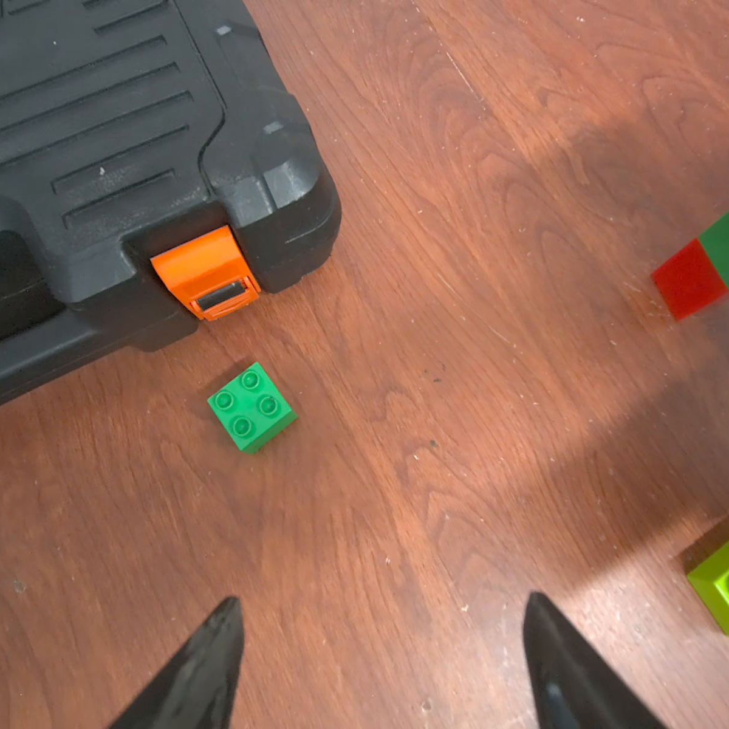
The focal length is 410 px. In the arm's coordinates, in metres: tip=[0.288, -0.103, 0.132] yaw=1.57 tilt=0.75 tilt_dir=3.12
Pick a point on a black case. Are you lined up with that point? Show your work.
Black case: at (2, 158)
Spot straight below the gripper: (385, 549)
Error right in the image ≈ -0.165 m
Error up in the image ≈ 0.156 m
Image right, in the arm's axes = (cos(yaw), sin(yaw)) = (cos(1.57), sin(1.57)) = (0.001, 1.000)
Image up, in the arm's axes = (-sin(yaw), cos(yaw)) = (-1.000, 0.001)
Move = error right * image right + error up * image up = -0.165 * (0.001, 1.000) + 0.156 * (-1.000, 0.001) = (-0.156, -0.165) m
Target = tip + move = (0.288, -0.103) + (-0.156, -0.165) = (0.132, -0.268) m
Length of the move = sqrt((-0.156)^2 + (-0.165)^2) = 0.227 m
Lined up (within 0.02 m)? 0.227 >= 0.02, so no
